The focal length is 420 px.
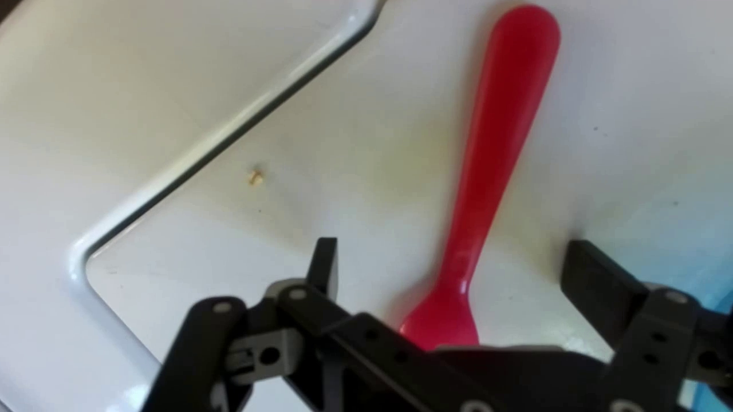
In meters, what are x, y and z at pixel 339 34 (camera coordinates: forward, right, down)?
(0.148, -0.011, -0.061)

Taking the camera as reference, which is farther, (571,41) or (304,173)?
(304,173)

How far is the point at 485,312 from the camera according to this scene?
16.8 cm

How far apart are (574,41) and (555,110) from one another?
0.073ft

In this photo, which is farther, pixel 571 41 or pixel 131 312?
pixel 131 312

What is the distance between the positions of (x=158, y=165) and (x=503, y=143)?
13.4 centimetres

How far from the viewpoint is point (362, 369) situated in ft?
0.274

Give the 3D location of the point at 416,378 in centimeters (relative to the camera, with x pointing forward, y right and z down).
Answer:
(7.7, 0.8, 3.1)

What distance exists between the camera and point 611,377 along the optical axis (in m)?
0.076

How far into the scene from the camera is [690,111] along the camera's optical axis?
138mm

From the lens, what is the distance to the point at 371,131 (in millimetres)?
154

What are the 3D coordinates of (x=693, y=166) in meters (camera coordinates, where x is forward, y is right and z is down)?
(0.143, 0.110, -0.014)

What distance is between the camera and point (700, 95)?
0.136 meters

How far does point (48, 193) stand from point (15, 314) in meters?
0.069

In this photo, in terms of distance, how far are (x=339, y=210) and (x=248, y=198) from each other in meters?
0.038

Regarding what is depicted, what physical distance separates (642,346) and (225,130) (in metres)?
0.147

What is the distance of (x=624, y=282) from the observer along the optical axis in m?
0.125

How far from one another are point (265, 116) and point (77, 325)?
14.0cm

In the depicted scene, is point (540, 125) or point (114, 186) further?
point (114, 186)

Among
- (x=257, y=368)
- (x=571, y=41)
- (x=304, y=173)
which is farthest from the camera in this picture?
(x=304, y=173)

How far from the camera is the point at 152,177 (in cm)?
17.2

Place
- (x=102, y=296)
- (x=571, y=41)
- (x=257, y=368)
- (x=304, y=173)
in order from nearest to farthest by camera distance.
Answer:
(x=257, y=368) < (x=571, y=41) < (x=304, y=173) < (x=102, y=296)

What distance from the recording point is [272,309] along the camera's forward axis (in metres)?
0.114
